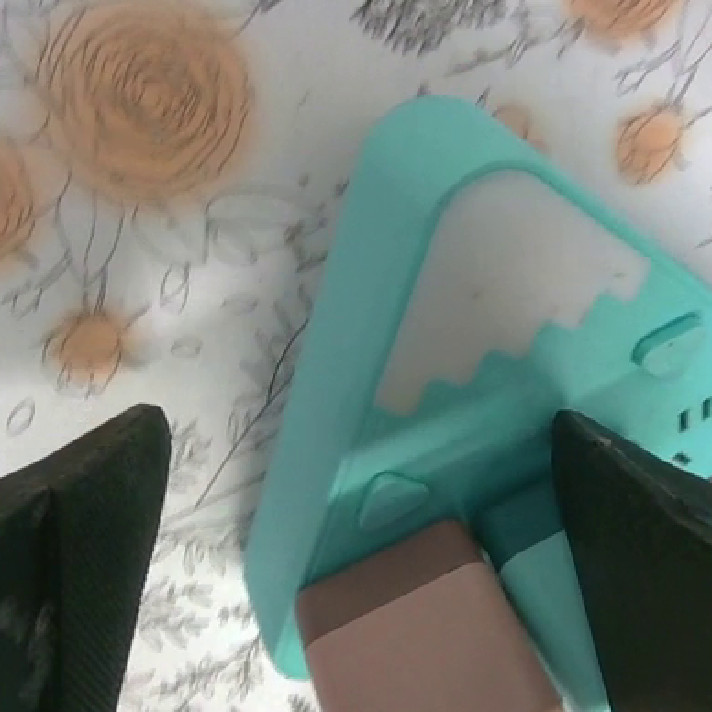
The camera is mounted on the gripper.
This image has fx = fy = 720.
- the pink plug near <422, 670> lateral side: right
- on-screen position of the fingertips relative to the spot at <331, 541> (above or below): above
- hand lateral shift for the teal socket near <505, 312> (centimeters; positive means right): 2.6
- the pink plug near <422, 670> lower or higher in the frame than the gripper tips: lower
